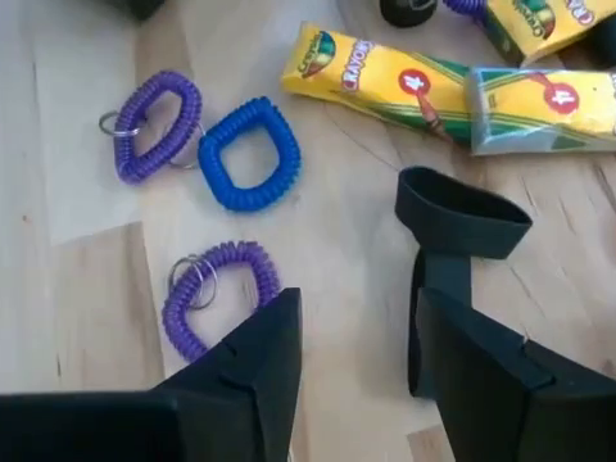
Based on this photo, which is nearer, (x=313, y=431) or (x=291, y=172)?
(x=313, y=431)

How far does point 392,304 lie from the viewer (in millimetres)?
174

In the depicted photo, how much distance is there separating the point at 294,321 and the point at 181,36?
0.20 metres

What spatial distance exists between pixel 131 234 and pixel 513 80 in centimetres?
18.2

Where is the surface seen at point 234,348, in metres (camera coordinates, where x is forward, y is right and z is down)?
(0.071, -0.012, 0.020)

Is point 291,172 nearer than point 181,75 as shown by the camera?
Yes

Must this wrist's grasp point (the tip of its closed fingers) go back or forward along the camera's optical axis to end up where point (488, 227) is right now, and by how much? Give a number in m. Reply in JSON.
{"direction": "forward", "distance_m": 0.048}

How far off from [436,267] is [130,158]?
0.15 meters

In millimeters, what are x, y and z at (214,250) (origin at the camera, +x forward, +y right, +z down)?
(183, -40, 9)

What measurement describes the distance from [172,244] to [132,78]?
9.7 cm

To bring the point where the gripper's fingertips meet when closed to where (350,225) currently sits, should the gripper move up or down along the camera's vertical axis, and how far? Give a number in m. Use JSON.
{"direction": "up", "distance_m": 0.021}

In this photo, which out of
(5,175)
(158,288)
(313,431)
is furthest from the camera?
(5,175)

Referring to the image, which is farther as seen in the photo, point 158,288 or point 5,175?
point 5,175

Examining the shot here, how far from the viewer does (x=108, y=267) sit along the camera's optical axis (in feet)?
0.63

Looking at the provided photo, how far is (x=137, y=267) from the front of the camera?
190 mm

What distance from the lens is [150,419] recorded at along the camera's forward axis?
0.116 ft

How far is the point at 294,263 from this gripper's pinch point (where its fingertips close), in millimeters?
78

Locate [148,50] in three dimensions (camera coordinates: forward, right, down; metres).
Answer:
(0.228, -0.086, -0.098)

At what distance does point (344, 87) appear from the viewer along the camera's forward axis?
189mm

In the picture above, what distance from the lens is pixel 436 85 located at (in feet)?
0.62

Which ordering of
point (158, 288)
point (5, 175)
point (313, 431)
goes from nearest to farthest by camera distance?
point (313, 431) → point (158, 288) → point (5, 175)

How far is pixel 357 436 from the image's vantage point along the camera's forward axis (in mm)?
160

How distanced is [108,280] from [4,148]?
95mm

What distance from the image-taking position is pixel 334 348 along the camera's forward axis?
6.74 inches

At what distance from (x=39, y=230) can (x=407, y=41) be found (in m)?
0.20

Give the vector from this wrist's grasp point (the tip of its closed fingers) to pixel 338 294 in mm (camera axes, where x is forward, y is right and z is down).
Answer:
(69, -3, 9)

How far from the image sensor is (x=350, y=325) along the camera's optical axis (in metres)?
0.17
